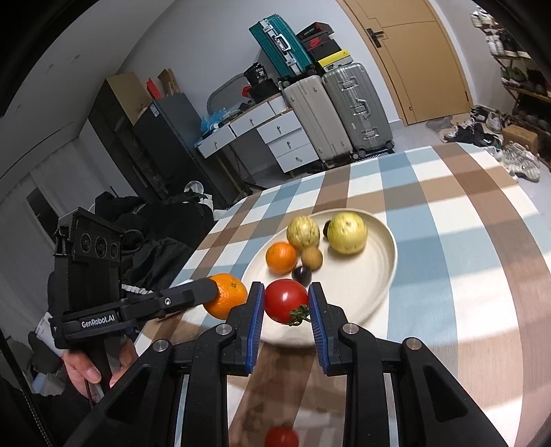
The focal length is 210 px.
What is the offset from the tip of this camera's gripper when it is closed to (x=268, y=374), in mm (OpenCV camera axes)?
(-19, 108, 60)

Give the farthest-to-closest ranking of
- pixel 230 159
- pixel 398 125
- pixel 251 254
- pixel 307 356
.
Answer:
pixel 230 159, pixel 398 125, pixel 251 254, pixel 307 356

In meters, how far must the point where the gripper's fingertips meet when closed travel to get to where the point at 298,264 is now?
0.165

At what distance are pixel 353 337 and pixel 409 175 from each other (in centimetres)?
35.5

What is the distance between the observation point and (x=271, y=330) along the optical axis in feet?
0.716

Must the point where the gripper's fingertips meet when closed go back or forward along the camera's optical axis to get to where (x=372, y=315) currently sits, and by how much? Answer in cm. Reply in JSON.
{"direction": "forward", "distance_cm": 5.7}

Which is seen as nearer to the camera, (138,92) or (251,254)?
(251,254)

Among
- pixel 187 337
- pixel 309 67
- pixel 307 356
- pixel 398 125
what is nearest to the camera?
pixel 307 356

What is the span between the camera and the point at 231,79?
1.895m

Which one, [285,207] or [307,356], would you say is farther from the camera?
[285,207]

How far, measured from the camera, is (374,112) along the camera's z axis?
138.6 cm

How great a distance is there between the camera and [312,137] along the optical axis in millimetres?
1707

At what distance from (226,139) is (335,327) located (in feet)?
7.221

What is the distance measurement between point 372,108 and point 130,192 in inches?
130.81

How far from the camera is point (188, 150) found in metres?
2.018

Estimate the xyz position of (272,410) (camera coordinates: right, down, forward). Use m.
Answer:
(-0.012, 0.166, 0.153)

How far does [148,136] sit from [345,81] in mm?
2253

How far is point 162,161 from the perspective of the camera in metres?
2.166

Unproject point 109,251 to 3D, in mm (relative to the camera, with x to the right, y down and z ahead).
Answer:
(-175, 14, 156)

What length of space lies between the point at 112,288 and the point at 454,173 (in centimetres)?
49.7

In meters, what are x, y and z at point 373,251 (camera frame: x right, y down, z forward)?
(0.107, 0.016, 0.242)

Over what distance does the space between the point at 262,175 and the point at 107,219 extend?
2.231m

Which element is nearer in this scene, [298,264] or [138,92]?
[298,264]

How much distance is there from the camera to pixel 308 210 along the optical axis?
404 mm

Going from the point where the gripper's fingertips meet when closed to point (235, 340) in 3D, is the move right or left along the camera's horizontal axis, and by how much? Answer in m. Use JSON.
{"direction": "left", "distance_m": 0.021}

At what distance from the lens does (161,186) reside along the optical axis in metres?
2.452

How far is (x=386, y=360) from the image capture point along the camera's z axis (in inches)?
2.55
